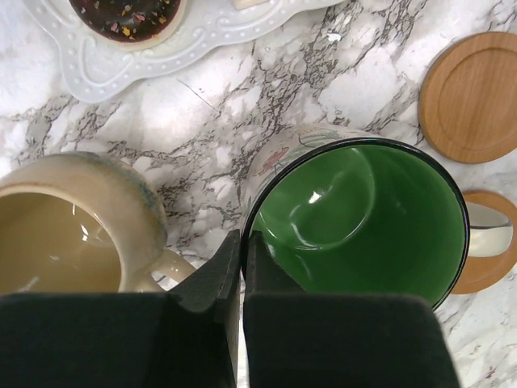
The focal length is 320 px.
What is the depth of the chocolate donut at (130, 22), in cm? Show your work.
Actual span ≈ 5.3 cm
Opposite edges: (85, 23), (178, 23)
Apparent span = 178 − 85 = 93 px
Distance = focal length × actual span / apparent span = 320 × 5.3 / 93 = 18.2 cm
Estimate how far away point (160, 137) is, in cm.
23.1
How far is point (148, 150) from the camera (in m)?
0.233
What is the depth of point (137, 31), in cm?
18.1
